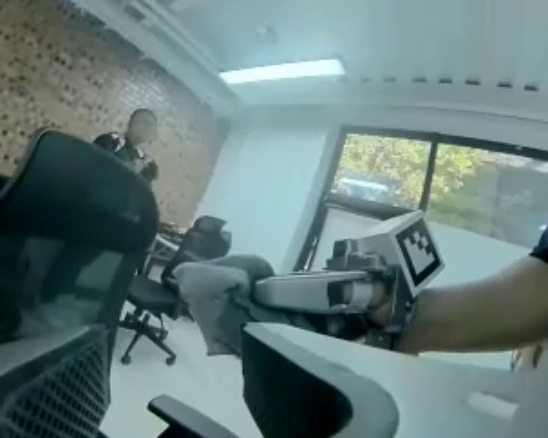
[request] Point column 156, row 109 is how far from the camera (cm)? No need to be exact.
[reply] about 256cm
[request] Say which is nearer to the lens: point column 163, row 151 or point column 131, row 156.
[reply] point column 131, row 156
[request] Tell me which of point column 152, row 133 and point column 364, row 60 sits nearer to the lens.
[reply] point column 152, row 133
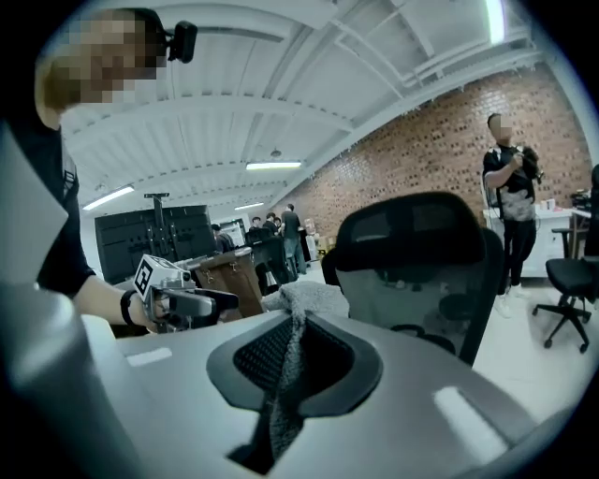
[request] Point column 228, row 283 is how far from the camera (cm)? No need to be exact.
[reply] about 62cm
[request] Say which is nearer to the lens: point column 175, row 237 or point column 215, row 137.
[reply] point column 175, row 237
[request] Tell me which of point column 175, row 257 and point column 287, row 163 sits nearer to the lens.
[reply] point column 175, row 257
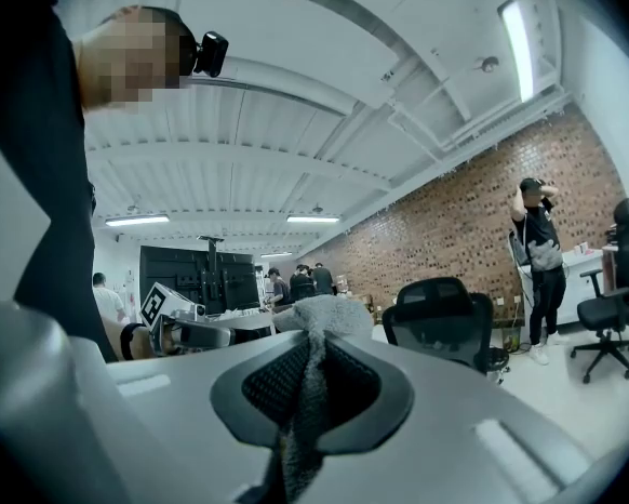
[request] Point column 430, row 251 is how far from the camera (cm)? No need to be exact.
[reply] about 232cm
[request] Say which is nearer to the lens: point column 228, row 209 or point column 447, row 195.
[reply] point column 447, row 195
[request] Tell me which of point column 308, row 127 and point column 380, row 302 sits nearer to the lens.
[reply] point column 308, row 127
